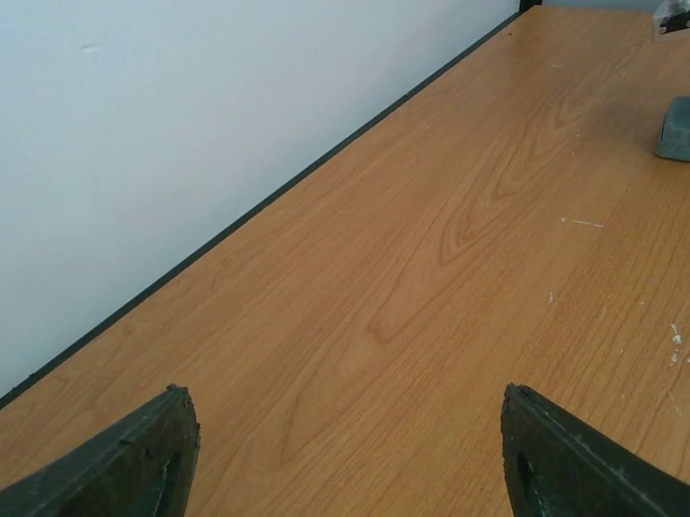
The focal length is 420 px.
- the spot at column 171, row 189 depth from viewpoint: 15.6 inches
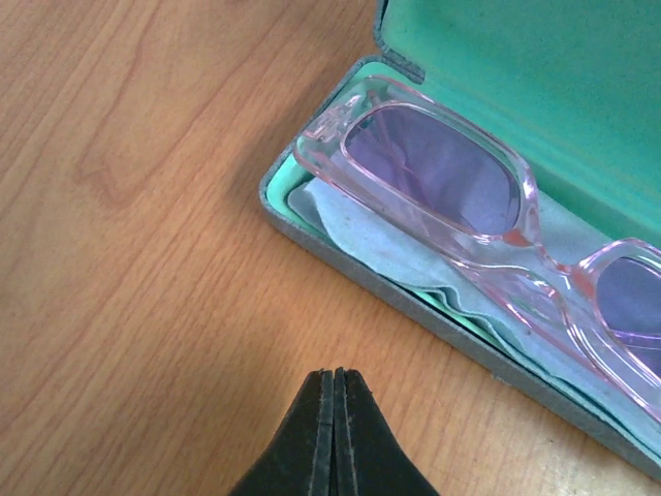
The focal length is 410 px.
- the spot at column 222, row 133 depth from viewpoint: 5.5 inches
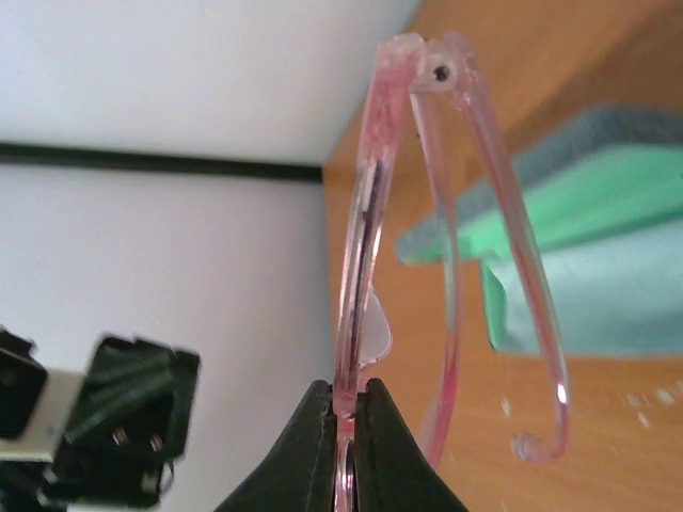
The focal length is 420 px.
- the spot at column 534, row 409 depth from viewpoint: 10.5 inches
